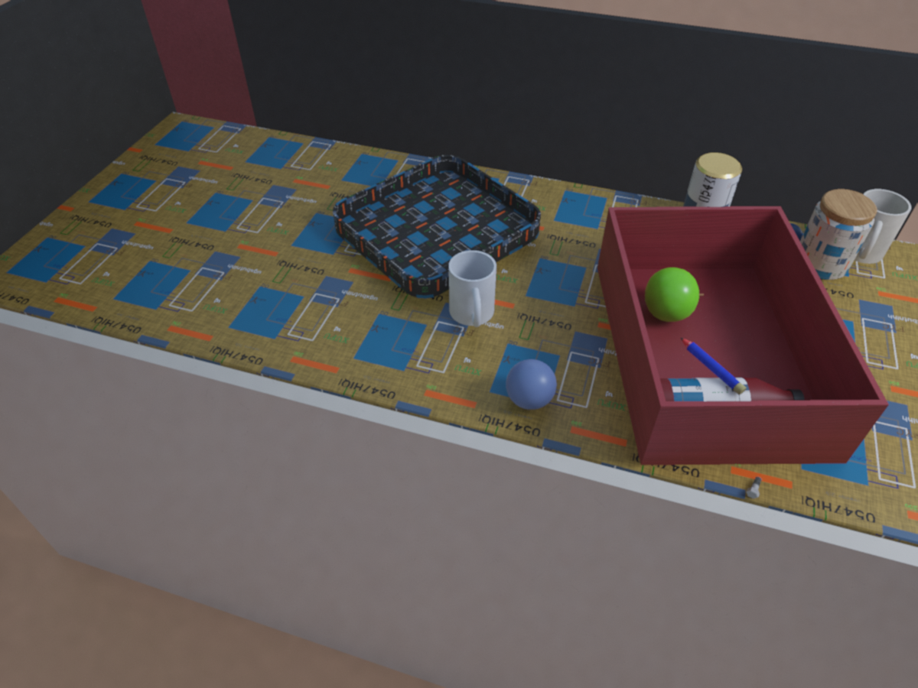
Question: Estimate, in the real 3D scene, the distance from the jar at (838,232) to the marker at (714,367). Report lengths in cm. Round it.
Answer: 35 centimeters.

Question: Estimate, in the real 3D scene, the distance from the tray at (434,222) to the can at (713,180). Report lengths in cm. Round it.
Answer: 47 centimeters.

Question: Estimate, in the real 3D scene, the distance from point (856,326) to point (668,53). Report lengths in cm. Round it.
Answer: 67 centimeters.

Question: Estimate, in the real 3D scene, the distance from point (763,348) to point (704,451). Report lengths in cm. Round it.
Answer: 24 centimeters.

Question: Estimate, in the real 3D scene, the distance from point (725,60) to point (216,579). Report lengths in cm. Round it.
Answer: 138 centimeters.

